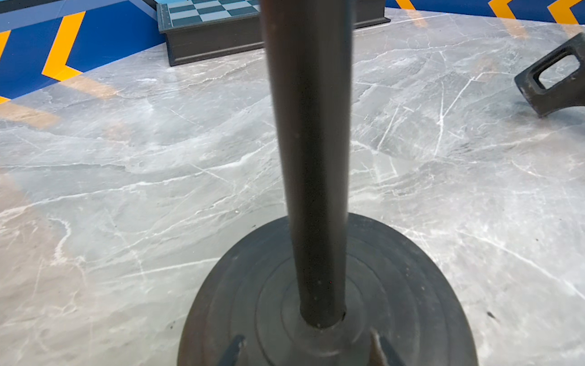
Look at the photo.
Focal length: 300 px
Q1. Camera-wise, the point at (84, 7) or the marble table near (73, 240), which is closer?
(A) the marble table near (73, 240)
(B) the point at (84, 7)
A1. A

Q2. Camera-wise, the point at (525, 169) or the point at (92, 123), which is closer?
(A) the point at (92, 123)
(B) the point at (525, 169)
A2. B

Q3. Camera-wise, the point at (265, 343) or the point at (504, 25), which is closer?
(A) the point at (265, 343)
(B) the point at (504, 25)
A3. A

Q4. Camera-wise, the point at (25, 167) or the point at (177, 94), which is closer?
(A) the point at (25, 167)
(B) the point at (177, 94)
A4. A

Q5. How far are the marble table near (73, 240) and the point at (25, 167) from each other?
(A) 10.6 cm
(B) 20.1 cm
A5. A

